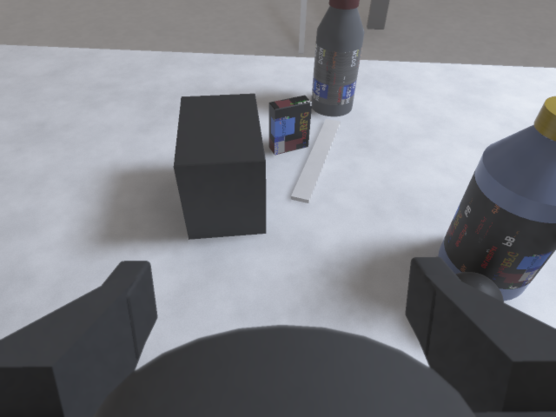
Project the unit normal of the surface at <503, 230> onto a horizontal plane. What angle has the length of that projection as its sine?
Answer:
About 90°
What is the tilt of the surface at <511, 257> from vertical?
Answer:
About 0°
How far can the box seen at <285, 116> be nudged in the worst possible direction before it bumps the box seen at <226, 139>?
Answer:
About 0.8 inches
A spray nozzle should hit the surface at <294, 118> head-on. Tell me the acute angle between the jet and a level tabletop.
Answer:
About 0°
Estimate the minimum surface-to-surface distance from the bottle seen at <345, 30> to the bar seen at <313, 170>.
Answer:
About 0.5 inches
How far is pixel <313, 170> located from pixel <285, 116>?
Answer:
About 2.3 inches
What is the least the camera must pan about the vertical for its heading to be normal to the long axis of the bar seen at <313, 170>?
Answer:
About 72°
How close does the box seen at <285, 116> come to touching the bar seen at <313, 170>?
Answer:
About 0.2 inches
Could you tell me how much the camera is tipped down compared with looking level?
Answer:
About 44°
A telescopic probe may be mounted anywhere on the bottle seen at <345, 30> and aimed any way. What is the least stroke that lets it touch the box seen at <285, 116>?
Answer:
About 2.2 inches
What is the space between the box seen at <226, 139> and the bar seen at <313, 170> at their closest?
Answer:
About 1.0 inches
